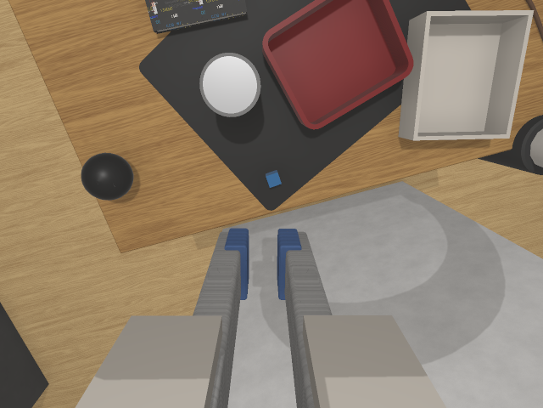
Input: What distance separates the ball at pixel (107, 176) from the camera?
Output: about 44.2 centimetres
Input: Need depth of the bin at pixel (463, 74) from the camera.
Output: about 48.0 centimetres
Input: Estimate the true distance between the bin at pixel (463, 74) and the can at pixel (230, 84).
Output: about 34.7 centimetres
Input: How far from the camera would you say the can at pixel (230, 84) is?
Output: about 35.9 centimetres
